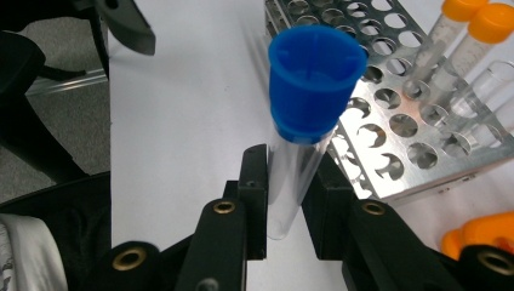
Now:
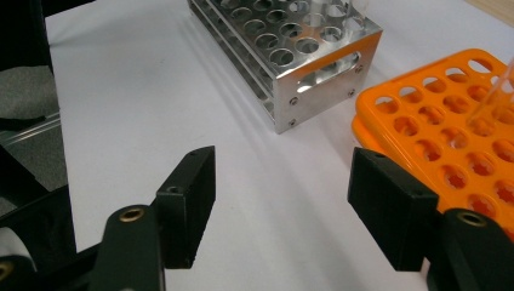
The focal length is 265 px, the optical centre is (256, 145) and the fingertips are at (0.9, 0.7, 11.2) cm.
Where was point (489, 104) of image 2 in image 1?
out of view
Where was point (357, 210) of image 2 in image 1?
out of view
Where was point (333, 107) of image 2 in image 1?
[418, 201]
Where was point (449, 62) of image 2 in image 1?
out of view
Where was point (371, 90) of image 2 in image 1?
[489, 221]
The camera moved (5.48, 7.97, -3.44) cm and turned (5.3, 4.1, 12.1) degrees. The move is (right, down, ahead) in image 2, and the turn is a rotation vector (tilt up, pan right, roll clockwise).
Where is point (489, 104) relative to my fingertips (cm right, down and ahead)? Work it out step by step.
Same point in image 1: out of view, so can't triangulate
Depth by eye ≈ 17.8 cm
Right of the camera ≈ 15.8 cm
Down from the camera ≈ -2.8 cm
Offset = (right, down, depth) - fingertips = (15.8, -2.8, 17.8) - (0.9, 0.7, 11.2) = (14.9, -3.5, 6.6) cm
Between the fingers? no
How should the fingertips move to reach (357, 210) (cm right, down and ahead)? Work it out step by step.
Same point in image 1: out of view, so can't triangulate
Depth by eye ≈ 10.0 cm
Right of the camera = (x - centre x) × depth / focal length = (357 - 256) × 10.0 / 265 = 3.8 cm
Down from the camera = (y - centre y) × depth / focal length = (210 - 145) × 10.0 / 265 = 2.5 cm
Offset = (right, down, depth) - fingertips = (3.8, 2.5, 10.0) - (0.9, 0.7, 11.2) = (2.9, 1.8, -1.2) cm
Between the fingers? maybe
